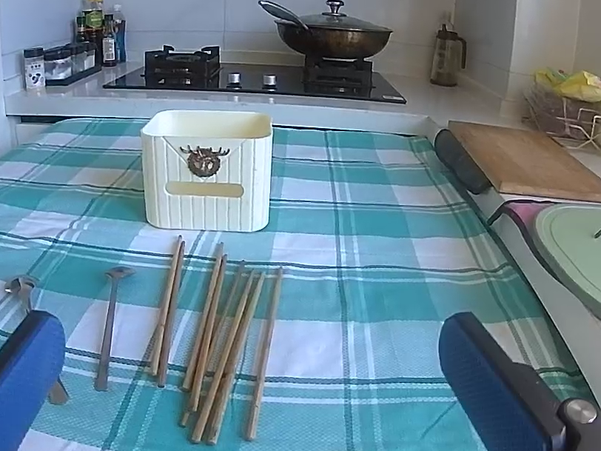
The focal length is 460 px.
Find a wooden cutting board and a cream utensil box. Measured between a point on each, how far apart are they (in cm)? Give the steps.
Wooden cutting board: at (522, 162), depth: about 61.1 cm
Cream utensil box: at (206, 162), depth: about 53.5 cm
Difference across the image: about 47.1 cm
Depth difference = 61.1 - 53.5 = 7.6 cm
Distance = sqrt(difference across the image^2 + depth difference^2) = sqrt(47.1^2 + 7.6^2) = 47.7 cm
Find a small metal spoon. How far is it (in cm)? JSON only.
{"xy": [119, 272], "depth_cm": 46.5}
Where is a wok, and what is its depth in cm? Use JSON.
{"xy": [337, 35], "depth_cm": 105.9}
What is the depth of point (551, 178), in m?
0.551
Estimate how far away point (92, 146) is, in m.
0.861
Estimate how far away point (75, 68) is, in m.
1.199
